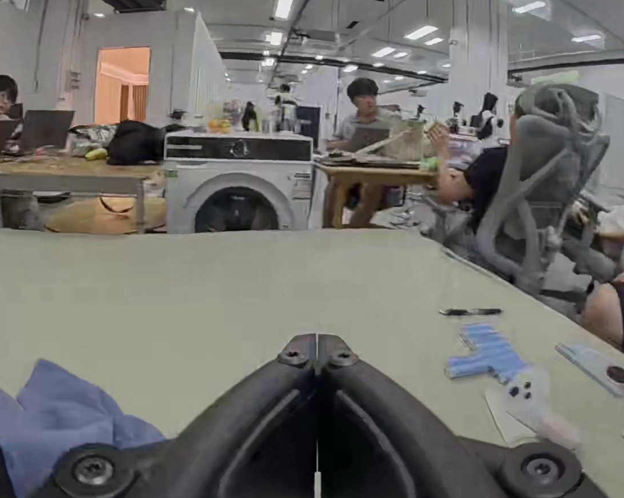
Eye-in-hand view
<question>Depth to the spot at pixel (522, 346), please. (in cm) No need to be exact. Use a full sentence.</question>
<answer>The camera sees the spot at pixel (522, 346) at a depth of 46 cm.</answer>
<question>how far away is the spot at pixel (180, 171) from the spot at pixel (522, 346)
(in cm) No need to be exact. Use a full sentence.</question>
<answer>A straight line from the spot at pixel (522, 346) to the spot at pixel (180, 171) would be 119 cm long.</answer>
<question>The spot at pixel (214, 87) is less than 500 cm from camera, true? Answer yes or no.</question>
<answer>no</answer>
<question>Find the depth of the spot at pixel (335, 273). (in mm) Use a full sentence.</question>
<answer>From where the picture was taken, the spot at pixel (335, 273) is about 726 mm away.</answer>
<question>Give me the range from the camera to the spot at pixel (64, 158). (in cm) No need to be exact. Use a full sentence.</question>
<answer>The z-distance from the camera to the spot at pixel (64, 158) is 105 cm.</answer>
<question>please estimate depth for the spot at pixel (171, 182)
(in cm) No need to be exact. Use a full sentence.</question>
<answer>The spot at pixel (171, 182) lies at roughly 116 cm from the camera.</answer>
